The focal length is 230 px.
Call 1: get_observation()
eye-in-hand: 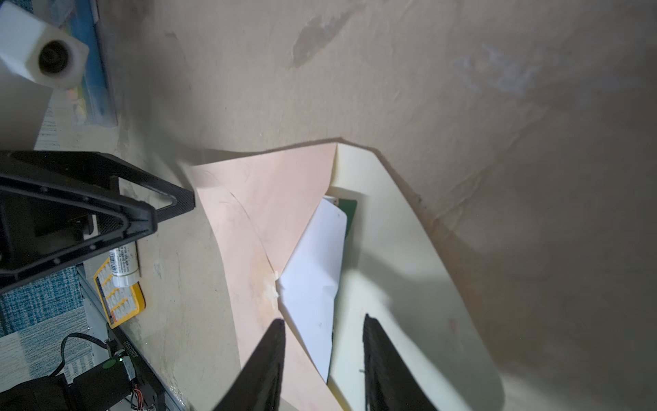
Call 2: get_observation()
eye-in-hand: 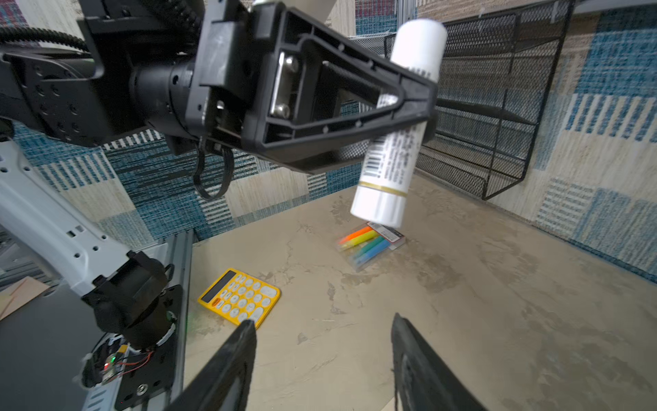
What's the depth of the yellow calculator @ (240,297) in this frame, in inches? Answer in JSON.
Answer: {"value_in": 17.0}
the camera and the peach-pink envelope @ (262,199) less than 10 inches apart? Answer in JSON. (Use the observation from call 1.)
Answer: {"value": true}
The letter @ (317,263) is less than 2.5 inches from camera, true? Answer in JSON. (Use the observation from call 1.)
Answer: {"value": false}
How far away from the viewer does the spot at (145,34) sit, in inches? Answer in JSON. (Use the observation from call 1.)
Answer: {"value_in": 7.4}
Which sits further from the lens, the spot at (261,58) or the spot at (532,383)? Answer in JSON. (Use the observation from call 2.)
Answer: {"value": "spot at (532,383)"}
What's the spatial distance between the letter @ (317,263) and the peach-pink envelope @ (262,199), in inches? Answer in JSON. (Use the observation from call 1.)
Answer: {"value_in": 1.9}
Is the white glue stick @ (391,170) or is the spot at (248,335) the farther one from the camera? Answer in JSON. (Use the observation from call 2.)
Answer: {"value": "white glue stick @ (391,170)"}
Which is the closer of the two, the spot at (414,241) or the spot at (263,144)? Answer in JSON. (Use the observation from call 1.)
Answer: {"value": "spot at (414,241)"}
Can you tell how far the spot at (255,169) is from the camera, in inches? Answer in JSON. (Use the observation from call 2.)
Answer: {"value_in": 26.8}
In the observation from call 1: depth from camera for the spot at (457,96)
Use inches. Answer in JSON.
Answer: {"value_in": 3.2}
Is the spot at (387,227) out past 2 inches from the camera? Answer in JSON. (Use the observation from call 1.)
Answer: {"value": true}
